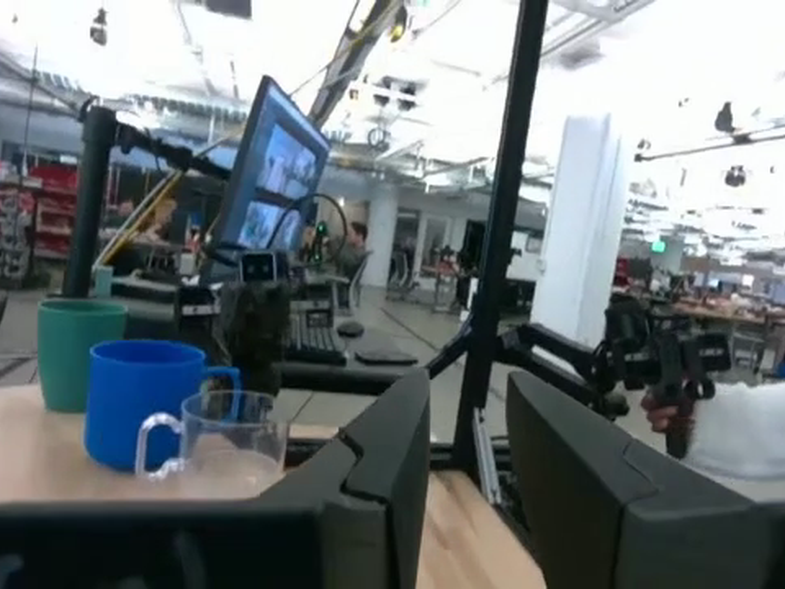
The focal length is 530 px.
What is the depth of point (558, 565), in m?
0.07
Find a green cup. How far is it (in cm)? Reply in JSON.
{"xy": [80, 321], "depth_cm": 51.7}
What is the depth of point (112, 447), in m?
0.43
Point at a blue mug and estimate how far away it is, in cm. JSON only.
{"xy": [149, 373], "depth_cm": 42.3}
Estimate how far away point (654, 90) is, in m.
5.20
